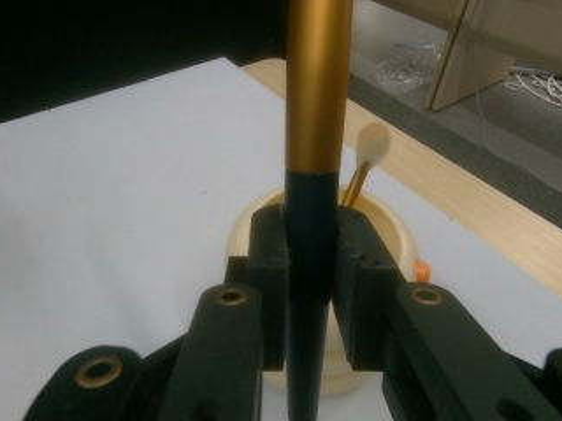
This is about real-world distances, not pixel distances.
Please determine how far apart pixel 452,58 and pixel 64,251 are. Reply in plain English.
~1588 millimetres
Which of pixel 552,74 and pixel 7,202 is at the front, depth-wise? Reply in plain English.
The nearer one is pixel 7,202.
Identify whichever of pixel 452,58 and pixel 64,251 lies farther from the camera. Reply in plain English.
The more distant is pixel 452,58.
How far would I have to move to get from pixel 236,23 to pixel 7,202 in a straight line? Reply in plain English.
~419 millimetres
